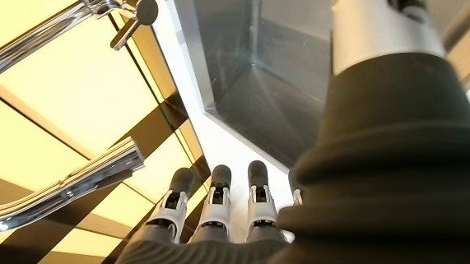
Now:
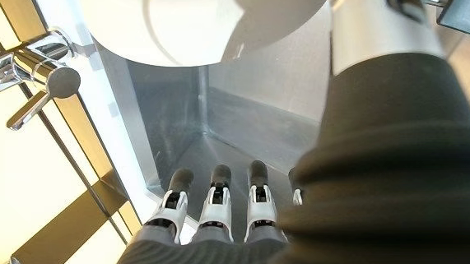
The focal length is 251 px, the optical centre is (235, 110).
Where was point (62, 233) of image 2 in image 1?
[141, 139]
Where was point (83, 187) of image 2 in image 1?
[155, 103]
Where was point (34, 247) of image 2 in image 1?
hidden
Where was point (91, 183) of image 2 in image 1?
[160, 101]
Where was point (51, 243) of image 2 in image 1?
hidden
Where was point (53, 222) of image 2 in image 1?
[133, 130]
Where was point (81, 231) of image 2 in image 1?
[154, 138]
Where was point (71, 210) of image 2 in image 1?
[145, 123]
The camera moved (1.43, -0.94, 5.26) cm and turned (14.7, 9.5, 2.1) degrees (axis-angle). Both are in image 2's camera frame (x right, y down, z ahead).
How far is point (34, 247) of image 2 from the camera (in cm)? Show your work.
In image 1: hidden, so can't triangulate
Depth ≈ 55.4 cm
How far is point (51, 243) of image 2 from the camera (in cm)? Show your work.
In image 1: hidden, so can't triangulate
Depth ≈ 56.7 cm
